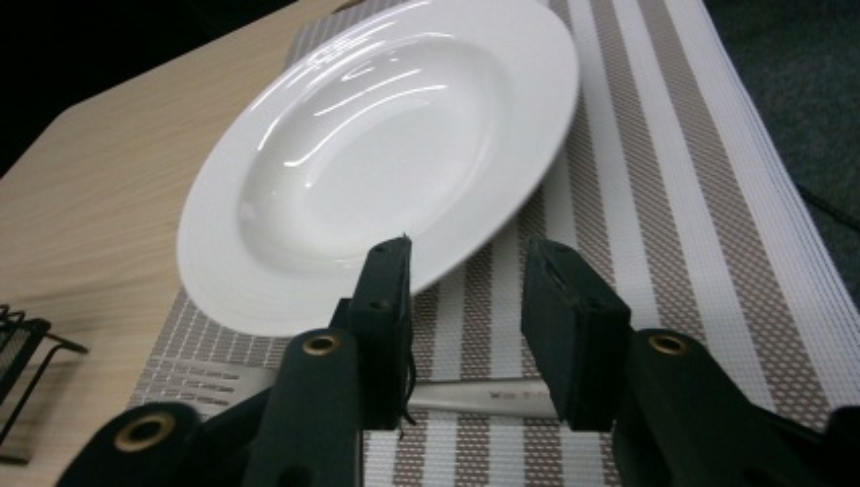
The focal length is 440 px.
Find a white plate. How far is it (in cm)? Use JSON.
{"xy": [396, 141], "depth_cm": 24.7}
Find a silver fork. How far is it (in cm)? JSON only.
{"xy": [207, 384], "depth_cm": 20.8}
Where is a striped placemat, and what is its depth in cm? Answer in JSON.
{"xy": [668, 197], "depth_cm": 16.2}
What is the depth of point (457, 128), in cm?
22.9
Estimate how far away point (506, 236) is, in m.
0.185
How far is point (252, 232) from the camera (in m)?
0.225
